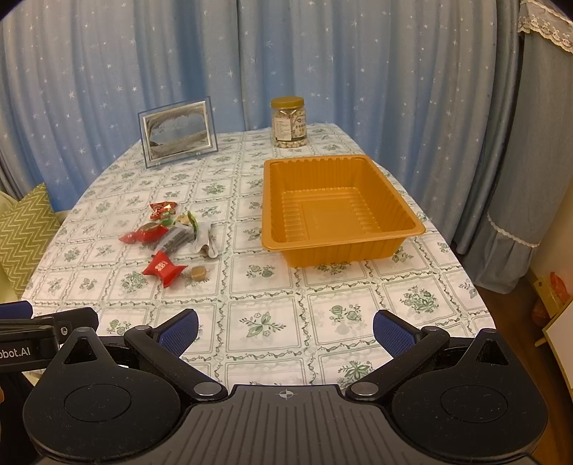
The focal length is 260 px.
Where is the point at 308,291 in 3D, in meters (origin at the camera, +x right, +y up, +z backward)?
(0.029, -0.056, -0.342)

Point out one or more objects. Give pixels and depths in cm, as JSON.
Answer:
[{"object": "counter", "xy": [265, 287], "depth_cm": 35.2}]

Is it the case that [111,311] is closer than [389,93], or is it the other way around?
[111,311]

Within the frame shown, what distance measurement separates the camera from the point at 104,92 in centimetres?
73.6

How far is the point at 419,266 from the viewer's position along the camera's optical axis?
14.03 inches

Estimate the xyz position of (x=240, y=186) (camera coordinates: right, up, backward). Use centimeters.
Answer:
(-9.6, 13.3, -56.6)

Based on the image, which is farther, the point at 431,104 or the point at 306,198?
the point at 431,104

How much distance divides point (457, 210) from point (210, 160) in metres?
1.260

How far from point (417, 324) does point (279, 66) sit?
0.949m

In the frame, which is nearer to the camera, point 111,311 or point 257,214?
point 111,311

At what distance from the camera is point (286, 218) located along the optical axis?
46.8 centimetres

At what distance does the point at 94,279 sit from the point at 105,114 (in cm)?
82.2

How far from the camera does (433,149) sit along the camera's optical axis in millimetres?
1107

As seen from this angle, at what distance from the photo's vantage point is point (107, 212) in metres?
0.534

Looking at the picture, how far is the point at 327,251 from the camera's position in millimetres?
344

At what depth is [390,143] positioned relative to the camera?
1.023 meters

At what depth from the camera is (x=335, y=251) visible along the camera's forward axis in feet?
1.134
